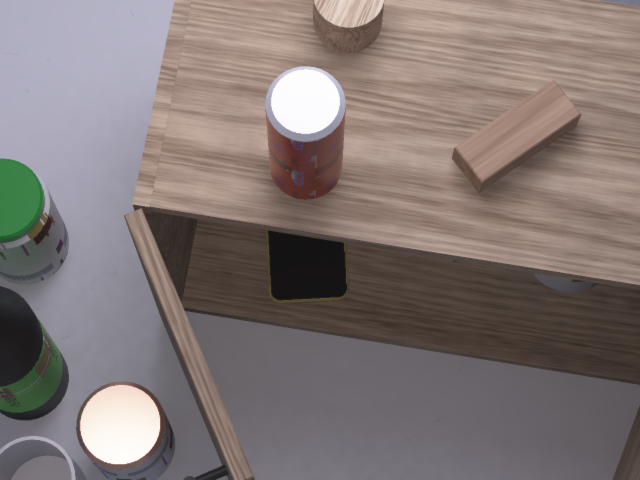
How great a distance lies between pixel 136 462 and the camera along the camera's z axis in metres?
1.37

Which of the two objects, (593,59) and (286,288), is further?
(286,288)

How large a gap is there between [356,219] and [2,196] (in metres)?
0.35

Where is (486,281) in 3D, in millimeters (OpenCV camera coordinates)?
(151, 38, 1511)

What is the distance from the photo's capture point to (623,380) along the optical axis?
149.2cm

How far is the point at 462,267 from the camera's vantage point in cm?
151.5

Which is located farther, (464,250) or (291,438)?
(291,438)

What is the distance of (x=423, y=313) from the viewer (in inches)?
59.16

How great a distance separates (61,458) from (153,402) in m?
0.14

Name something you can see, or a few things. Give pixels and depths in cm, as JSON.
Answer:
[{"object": "block", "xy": [516, 136], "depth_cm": 120.2}]

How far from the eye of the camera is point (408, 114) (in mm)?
1235

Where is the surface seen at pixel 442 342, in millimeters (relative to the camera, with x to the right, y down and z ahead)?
(110, 92, 1495)

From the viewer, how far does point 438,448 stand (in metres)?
1.48

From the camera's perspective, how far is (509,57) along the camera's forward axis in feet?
4.09

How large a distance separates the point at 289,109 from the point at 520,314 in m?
0.48

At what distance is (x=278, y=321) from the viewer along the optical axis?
1500 mm

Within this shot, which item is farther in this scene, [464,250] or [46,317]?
[46,317]

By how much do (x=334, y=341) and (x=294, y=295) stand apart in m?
0.06
